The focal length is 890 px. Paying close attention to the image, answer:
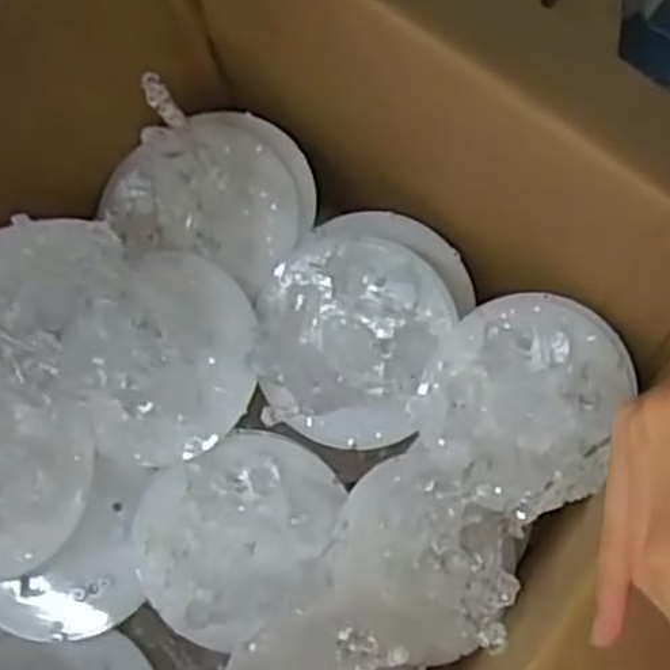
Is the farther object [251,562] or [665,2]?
[665,2]

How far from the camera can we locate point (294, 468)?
21.65 inches

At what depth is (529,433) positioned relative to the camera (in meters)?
0.53

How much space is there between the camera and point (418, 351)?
545mm

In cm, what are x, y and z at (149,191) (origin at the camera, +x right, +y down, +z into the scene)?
(-11.5, -8.8, 60.6)

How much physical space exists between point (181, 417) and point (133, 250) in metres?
0.12

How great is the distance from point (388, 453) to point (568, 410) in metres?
0.12

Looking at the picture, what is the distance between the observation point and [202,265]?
1.855 feet

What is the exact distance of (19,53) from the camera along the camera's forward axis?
0.50 metres

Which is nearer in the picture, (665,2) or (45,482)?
(45,482)

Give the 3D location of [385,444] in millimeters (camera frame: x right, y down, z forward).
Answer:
(32, 69, 556)

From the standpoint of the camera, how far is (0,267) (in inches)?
19.62

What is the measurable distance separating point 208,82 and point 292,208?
0.337ft

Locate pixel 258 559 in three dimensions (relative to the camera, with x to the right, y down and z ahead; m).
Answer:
(-0.046, 0.135, 0.532)

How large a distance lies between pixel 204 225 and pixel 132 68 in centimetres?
11.1

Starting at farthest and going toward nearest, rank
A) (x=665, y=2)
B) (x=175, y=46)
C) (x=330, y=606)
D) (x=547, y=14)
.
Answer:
(x=665, y=2) > (x=547, y=14) > (x=175, y=46) > (x=330, y=606)

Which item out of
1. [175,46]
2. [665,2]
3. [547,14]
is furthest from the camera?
[665,2]

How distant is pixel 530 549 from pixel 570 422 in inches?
3.26

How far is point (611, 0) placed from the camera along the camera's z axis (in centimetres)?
107.5

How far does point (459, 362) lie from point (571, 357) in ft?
0.23

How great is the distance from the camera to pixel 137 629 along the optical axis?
55.7 cm

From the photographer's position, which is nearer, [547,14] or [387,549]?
[387,549]

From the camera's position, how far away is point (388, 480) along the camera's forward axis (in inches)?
21.46
